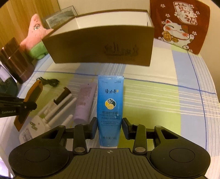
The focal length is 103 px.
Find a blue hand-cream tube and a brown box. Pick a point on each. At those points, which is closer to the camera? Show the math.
Blue hand-cream tube: at (110, 99), depth: about 13.6 cm
Brown box: at (99, 45), depth: about 24.7 cm
Compare the depths: 13.6 < 24.7
Closer to the camera: blue hand-cream tube
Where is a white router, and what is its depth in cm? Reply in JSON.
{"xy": [30, 130], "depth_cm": 16.7}
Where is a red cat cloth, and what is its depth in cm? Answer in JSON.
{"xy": [179, 26], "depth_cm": 24.3}
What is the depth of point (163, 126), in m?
0.17
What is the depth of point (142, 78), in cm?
24.7
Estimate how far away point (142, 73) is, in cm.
25.6
